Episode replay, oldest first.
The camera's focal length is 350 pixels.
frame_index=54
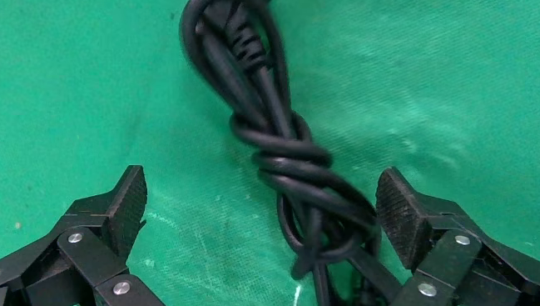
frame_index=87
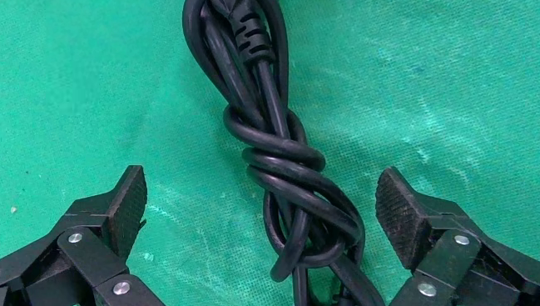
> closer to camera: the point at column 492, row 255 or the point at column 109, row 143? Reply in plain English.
The point at column 492, row 255, it seems.
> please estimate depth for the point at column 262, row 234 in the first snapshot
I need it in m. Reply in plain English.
0.182 m.
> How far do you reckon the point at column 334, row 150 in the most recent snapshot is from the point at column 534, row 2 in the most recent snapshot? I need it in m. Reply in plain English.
Roughly 0.100 m in a straight line.
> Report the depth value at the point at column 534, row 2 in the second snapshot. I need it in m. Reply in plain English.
The point at column 534, row 2 in the second snapshot sits about 0.165 m away.
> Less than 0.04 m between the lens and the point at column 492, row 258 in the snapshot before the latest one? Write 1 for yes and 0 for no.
0
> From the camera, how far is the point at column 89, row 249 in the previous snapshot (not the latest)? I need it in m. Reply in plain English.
Roughly 0.094 m.
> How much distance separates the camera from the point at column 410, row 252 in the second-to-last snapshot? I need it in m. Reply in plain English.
That's 0.130 m.
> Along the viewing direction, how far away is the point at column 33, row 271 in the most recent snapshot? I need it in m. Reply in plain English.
The depth is 0.090 m.
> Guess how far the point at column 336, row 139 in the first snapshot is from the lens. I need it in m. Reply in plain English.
0.184 m, roughly.
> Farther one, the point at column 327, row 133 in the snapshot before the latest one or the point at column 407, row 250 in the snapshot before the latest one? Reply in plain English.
the point at column 327, row 133 in the snapshot before the latest one
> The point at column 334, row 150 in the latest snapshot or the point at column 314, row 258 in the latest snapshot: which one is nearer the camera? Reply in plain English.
Closer: the point at column 314, row 258 in the latest snapshot
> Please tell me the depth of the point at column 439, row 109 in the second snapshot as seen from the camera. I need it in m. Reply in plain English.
Roughly 0.175 m.
